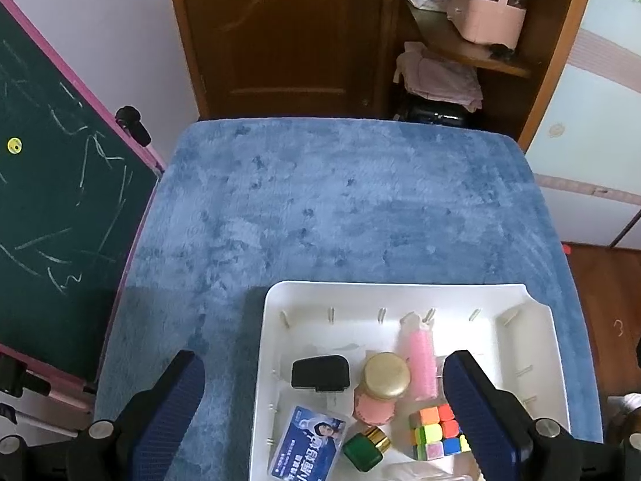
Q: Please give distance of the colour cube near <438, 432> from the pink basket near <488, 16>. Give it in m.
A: 0.966 m
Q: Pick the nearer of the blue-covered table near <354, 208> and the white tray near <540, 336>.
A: the white tray
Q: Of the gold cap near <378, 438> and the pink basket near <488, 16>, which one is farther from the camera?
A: the pink basket
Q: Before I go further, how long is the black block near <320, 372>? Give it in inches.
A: 2.3 in
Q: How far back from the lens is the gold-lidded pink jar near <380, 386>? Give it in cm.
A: 35.2 cm
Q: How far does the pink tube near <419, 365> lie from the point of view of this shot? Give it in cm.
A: 36.1 cm
